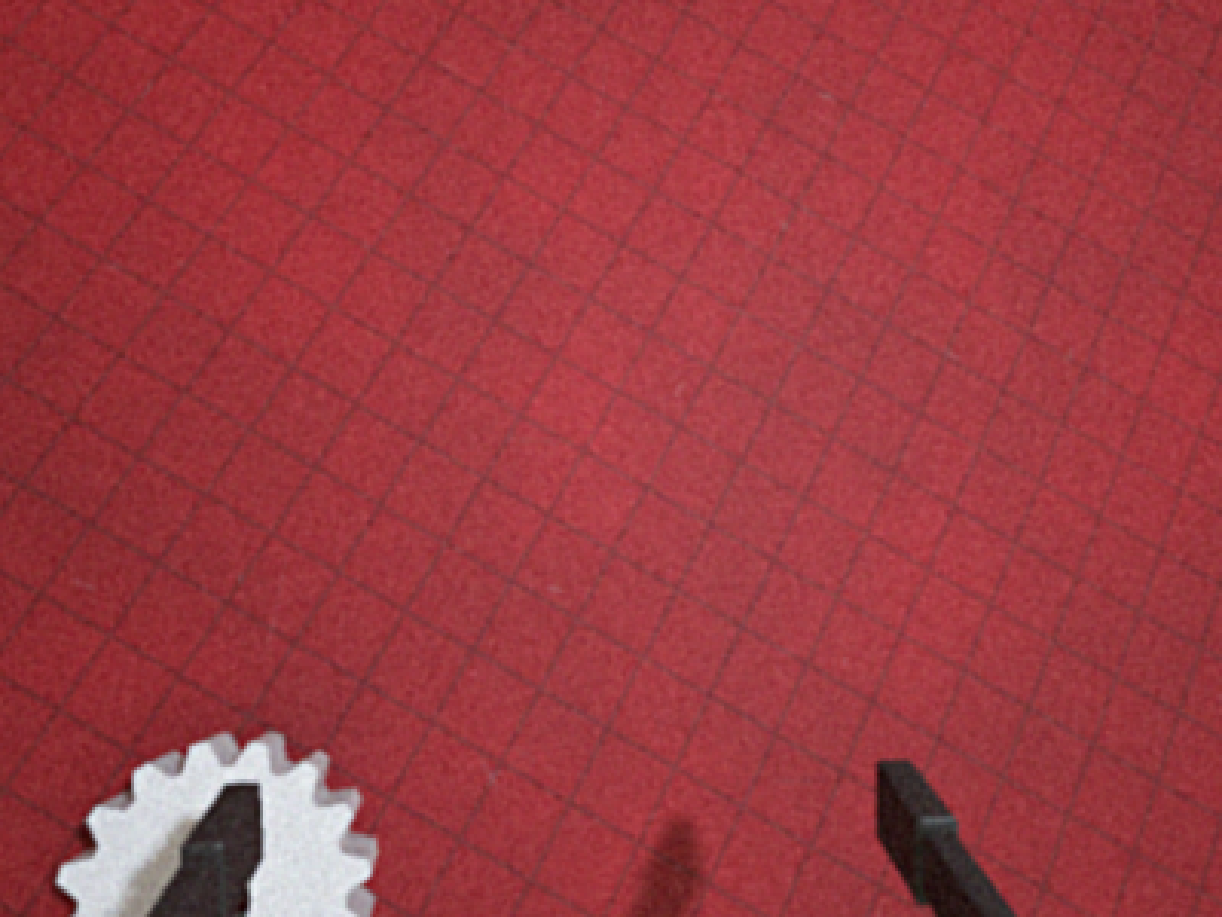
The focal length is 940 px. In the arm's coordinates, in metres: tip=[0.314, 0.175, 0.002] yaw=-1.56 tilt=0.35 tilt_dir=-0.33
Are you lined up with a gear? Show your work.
Gear: pixel (285, 887)
Spot straight below the gripper: (536, 758)
Gap right in the picture ≈ -0.051 m
Gap up in the picture ≈ -0.018 m
Picture right, in the arm's axes = (cos(yaw), sin(yaw)) = (cos(-1.56), sin(-1.56)) = (0.011, -1.000)
Picture up, in the arm's axes = (-sin(yaw), cos(yaw)) = (1.000, 0.011)
Move = gap right × picture right + gap up × picture up = -0.051 × (0.011, -1.000) + (-0.018) × (1.000, 0.011) = (-0.019, 0.051) m
New position = tip + move = (0.314, 0.175) + (-0.019, 0.051) = (0.295, 0.226) m
Distance to move = √((-0.019)² + 0.051²) = 0.054 m
Lined up (within 0.02 m)? 0.054 ≥ 0.02, so no
